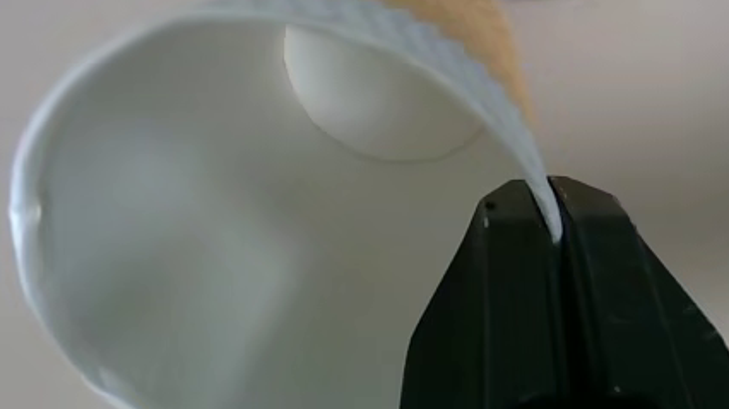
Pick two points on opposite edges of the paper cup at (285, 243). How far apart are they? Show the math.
True span ~ 6.5 cm
Opposite edges: (50, 330), (538, 151)
Span in the image = sqrt((538 - 50)**2 + (330 - 151)**2) = 520 px
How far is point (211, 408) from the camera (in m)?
0.095
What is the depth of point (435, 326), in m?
0.065
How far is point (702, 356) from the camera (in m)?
0.062
